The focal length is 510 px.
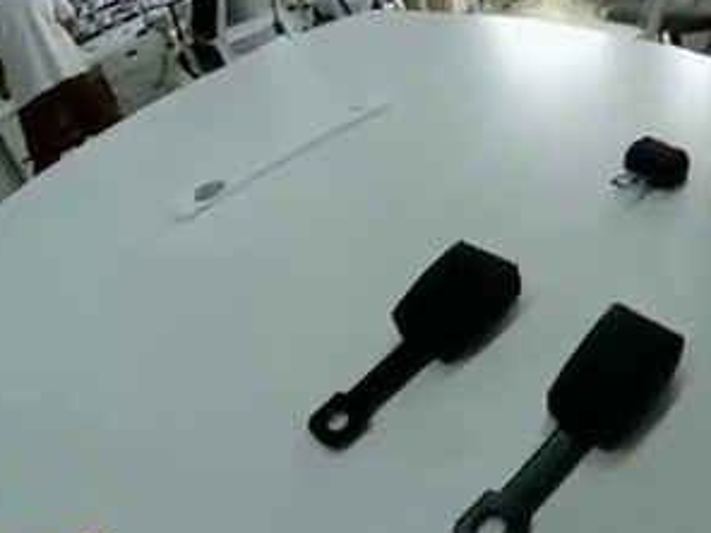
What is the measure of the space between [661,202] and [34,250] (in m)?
0.70

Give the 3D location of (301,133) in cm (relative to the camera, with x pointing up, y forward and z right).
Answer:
(16.1, 59.9, -6.6)

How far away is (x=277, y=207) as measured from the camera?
18.69 inches

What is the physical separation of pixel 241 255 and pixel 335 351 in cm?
15.3

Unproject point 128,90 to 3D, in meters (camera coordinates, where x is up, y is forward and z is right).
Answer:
(0.966, 2.442, -1.227)

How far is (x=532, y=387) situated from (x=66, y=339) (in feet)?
1.28

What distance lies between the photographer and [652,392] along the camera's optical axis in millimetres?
222

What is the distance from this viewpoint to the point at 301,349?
325 millimetres

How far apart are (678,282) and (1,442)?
52.5 centimetres

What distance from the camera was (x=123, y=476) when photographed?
27.9cm

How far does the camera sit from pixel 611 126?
0.46 m

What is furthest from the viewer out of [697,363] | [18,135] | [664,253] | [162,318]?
[18,135]

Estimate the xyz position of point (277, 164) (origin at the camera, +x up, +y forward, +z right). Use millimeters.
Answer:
(112, 546, -86)

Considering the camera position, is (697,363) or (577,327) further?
(577,327)

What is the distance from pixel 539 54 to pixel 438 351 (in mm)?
556

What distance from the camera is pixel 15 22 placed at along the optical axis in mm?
1773

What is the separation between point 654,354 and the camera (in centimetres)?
22.3

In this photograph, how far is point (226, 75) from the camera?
0.95 m

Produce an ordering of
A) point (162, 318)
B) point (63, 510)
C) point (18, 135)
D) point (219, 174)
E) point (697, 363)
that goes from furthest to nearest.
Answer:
point (18, 135) → point (219, 174) → point (162, 318) → point (63, 510) → point (697, 363)

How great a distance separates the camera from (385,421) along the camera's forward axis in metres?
0.27

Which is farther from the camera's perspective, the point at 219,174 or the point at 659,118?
the point at 219,174

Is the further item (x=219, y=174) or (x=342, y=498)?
(x=219, y=174)

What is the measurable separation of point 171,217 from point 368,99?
28.9 centimetres
